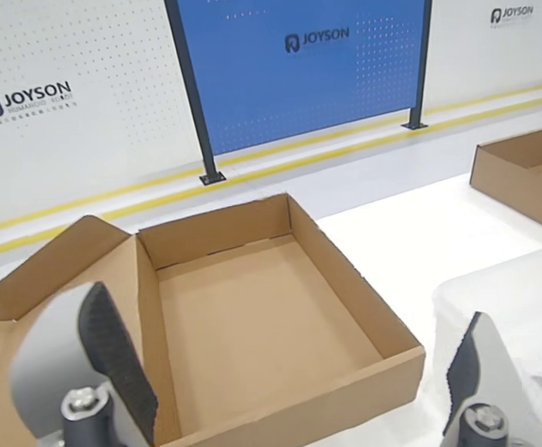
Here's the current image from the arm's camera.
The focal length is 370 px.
From this vantage point, how far off is pixel (327, 59)? I need it in feet. -> 7.1 ft
From this vantage point, how far off is pixel (290, 103)? I need it in feet. -> 7.2 ft
From this vantage point, how far off is pixel (29, 124)? I need it in feet. -> 5.8 ft
From this vantage point, how far off is pixel (157, 180)? I need it in feet. -> 6.9 ft
From this vantage point, how far off is pixel (258, 316)? I need it in feet. -> 1.4 ft
